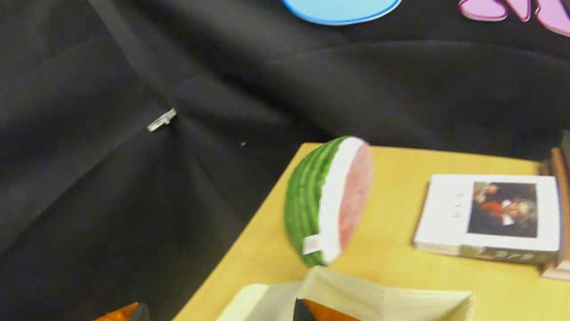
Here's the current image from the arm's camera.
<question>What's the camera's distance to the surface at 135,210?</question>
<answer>approximately 837 mm</answer>
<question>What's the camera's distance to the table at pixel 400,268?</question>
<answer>approximately 449 mm</answer>
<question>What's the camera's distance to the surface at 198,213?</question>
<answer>approximately 1052 mm</answer>
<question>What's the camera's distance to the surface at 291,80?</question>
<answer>approximately 768 mm</answer>
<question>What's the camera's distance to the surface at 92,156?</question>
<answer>approximately 730 mm</answer>
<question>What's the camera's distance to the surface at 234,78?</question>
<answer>approximately 835 mm</answer>
